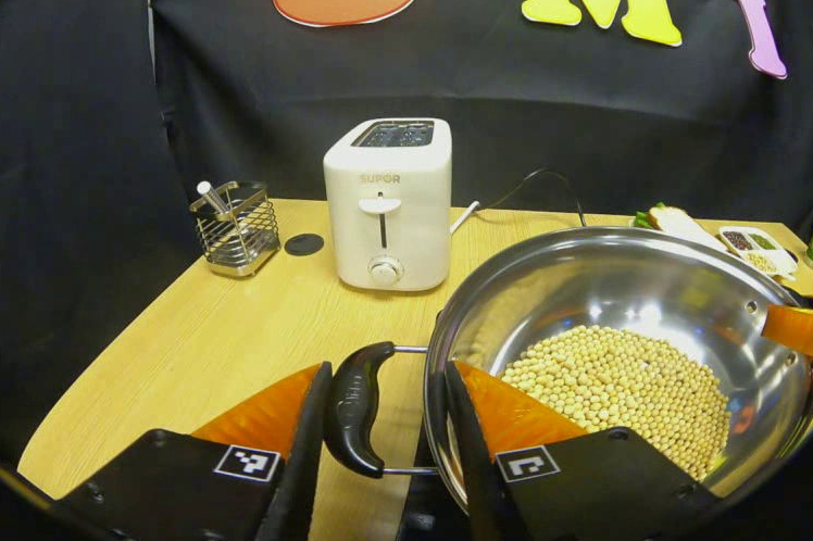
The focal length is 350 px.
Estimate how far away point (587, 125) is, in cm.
55.1
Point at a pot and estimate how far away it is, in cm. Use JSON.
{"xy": [625, 278], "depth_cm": 21.5}
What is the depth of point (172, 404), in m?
0.242
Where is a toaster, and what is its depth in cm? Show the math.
Location: (388, 159)
Edge pixels: (328, 203), (449, 203)
Size in pixels = 449 - 328 = 121 px
Actual size ~ 11.8 cm
Distance = focal length * actual size / size in pixels = 350 * 11.8 / 121 = 34.1 cm
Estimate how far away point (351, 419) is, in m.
0.100
